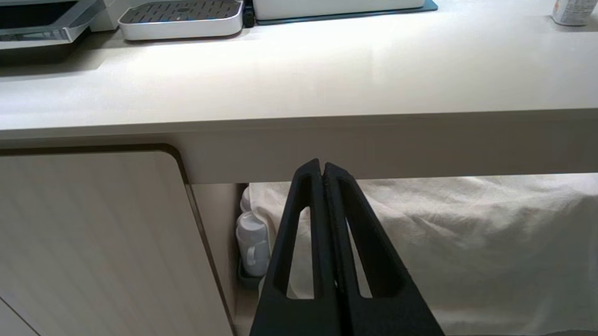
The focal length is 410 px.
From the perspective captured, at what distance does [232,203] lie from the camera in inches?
31.77

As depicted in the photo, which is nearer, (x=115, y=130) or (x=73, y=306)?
(x=115, y=130)

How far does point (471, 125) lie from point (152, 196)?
0.403 metres

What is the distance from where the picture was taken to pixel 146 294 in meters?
0.696

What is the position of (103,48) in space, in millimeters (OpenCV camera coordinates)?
(-305, -187, 636)

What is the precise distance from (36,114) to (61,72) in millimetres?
111

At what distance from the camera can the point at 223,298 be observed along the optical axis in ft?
2.347

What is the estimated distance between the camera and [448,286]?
80.4 cm

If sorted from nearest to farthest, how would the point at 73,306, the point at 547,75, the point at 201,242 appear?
the point at 547,75 < the point at 201,242 < the point at 73,306

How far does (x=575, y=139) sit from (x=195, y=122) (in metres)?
0.443

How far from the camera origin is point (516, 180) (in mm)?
781

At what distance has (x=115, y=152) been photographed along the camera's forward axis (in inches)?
19.15

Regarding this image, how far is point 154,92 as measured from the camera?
0.523m

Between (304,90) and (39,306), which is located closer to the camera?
(304,90)

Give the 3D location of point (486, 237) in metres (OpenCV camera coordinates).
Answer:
(0.351, 0.131, 0.766)

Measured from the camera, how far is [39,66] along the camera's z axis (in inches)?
23.43

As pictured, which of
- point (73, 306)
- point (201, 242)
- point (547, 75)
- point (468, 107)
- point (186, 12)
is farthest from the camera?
point (73, 306)

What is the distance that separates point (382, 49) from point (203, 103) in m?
0.265

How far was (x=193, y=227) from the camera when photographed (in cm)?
57.5

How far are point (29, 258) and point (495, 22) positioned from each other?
82.2cm

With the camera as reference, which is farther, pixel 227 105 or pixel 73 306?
pixel 73 306

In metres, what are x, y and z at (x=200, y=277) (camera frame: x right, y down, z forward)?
(-0.163, 0.182, 0.660)

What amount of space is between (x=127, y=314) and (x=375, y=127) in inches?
23.37
